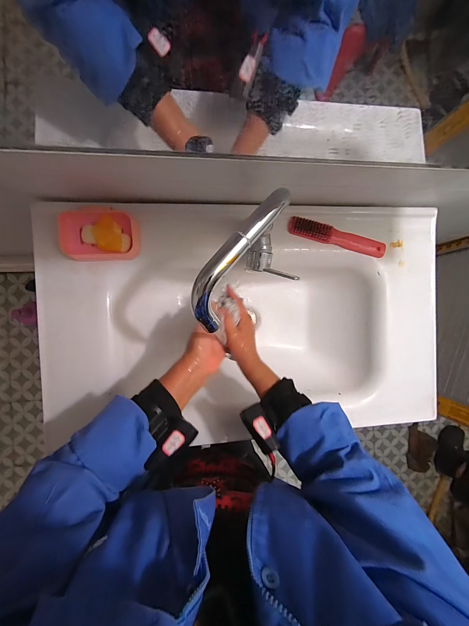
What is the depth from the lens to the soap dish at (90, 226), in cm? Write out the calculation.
Edges: (58, 234), (139, 234)
Physical size across the view ≈ 14.8 cm
Size in the image = 139 − 58 = 81 px
Focal length ≈ 240 px
Distance = focal length × physical size ÷ size in the image = 240 × 14.8 ÷ 81 = 43.9 cm
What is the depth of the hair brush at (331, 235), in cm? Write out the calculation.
Edges: (287, 223), (385, 251)
Physical size across the view ≈ 20.9 cm
Size in the image = √((385 − 287)² + (251 − 223)²) = 102 px
Distance = focal length × physical size ÷ size in the image = 240 × 20.9 ÷ 102 = 49.2 cm
